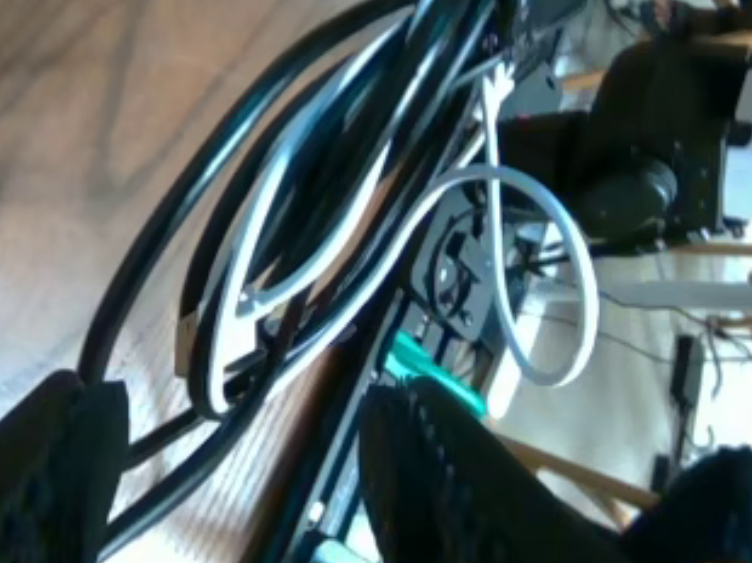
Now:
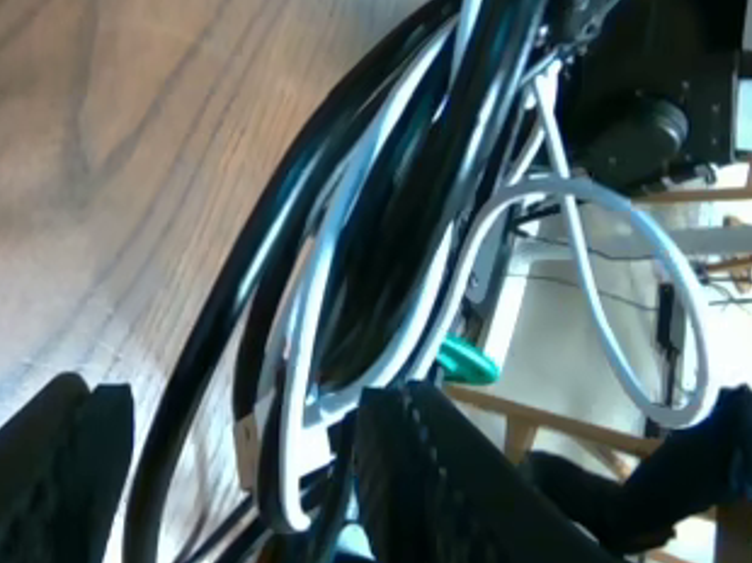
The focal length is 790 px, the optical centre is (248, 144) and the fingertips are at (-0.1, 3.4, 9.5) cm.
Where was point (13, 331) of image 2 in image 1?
[31, 331]
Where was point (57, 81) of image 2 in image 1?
[91, 102]
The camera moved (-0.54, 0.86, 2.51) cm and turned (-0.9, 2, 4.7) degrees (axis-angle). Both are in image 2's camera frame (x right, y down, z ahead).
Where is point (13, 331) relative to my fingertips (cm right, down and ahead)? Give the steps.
In image 1: (31, 331)
Lens distortion: small
Corrected for the turn = (31, 331) rotated by (0.9, -2, -4.7) degrees = (18, 338)
Parallax in y = 338 − 331 = 7 px, too small to triangulate
Depth ≈ 29.2 cm
Right of the camera = (x − centre x) × depth / focal length = (13 − 248) × 29.2 / 790 = -8.7 cm
Down from the camera = (y − centre y) × depth / focal length = (331 − 144) × 29.2 / 790 = 6.9 cm
Offset = (right, down, depth) − fingertips = (-8.7, 6.9, 29.2) − (-0.1, 3.4, 9.5) = (-8.6, 3.5, 19.7) cm
Between the fingers? no
